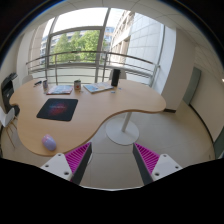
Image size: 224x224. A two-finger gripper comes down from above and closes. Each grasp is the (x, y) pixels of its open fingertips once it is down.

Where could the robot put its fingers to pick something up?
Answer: [[44, 148], [53, 137]]

